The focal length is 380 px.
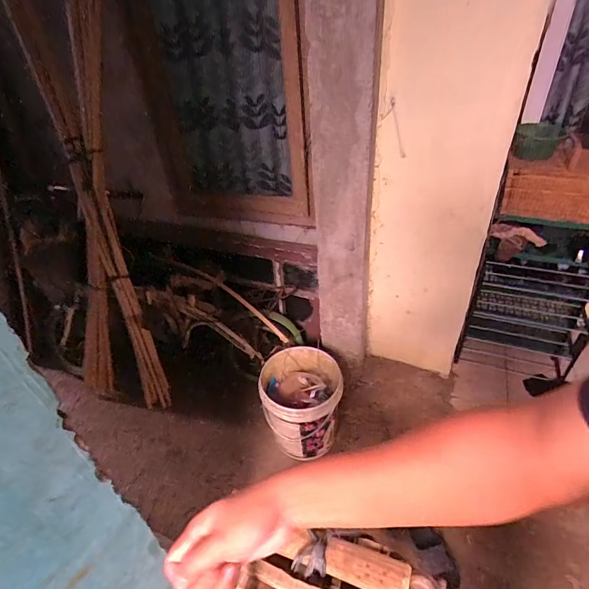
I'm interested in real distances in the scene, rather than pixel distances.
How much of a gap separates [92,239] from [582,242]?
2072mm

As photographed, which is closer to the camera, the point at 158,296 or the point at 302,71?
the point at 302,71

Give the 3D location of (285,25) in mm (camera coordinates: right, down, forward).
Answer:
(-26, -750, 1049)

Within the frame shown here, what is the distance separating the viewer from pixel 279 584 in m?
0.453

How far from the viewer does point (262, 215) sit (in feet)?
5.122

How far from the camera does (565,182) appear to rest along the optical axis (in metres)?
1.387

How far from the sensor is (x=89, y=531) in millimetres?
527

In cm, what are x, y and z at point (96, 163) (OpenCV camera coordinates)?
(-81.1, -53.9, 154.3)

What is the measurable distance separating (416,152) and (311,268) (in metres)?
0.593

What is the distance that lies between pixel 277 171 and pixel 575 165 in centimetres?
114.2

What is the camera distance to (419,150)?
1.228 metres

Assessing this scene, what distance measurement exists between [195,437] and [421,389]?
1.068 meters

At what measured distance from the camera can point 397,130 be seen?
1.173 m

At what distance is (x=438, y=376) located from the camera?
1844 millimetres

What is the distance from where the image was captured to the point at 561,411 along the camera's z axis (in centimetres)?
31.8

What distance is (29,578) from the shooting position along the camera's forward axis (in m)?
0.455

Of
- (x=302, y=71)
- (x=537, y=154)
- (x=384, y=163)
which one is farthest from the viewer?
(x=537, y=154)

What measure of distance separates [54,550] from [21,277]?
1698mm

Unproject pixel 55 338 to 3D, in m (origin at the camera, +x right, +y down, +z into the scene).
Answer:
(-1.207, 0.222, 1.901)

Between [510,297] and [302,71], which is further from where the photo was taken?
[510,297]

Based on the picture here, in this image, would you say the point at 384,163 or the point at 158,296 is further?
the point at 158,296

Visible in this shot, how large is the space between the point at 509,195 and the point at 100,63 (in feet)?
5.316

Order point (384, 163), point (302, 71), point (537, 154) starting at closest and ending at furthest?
point (302, 71) → point (384, 163) → point (537, 154)
